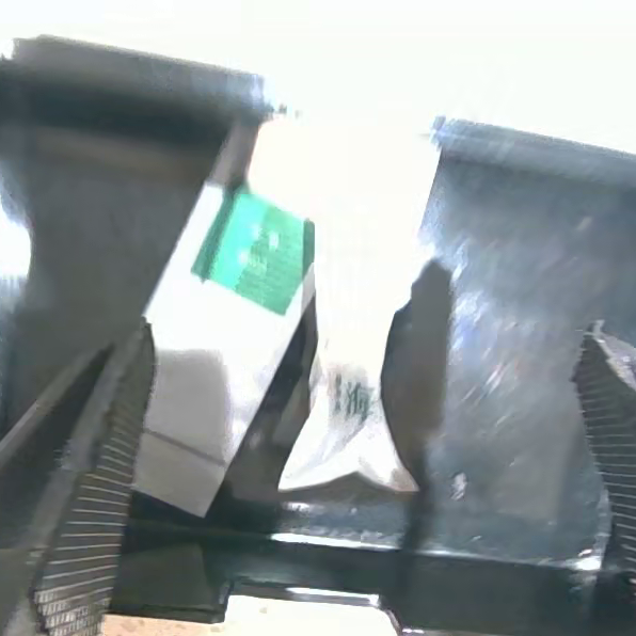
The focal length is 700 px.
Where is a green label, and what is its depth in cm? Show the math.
Location: (254, 257)
Endpoints: (211, 227), (304, 274)
Apparent size = sqrt((304 - 211)^2 + (274 - 227)^2) = 104 px
Actual size: about 3.0 cm
Distance = focal length * actual size / apparent size = 700 * 3.0 / 104 = 20.2 cm
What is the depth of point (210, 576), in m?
0.195
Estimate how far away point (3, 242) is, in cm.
19.9
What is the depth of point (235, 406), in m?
0.215
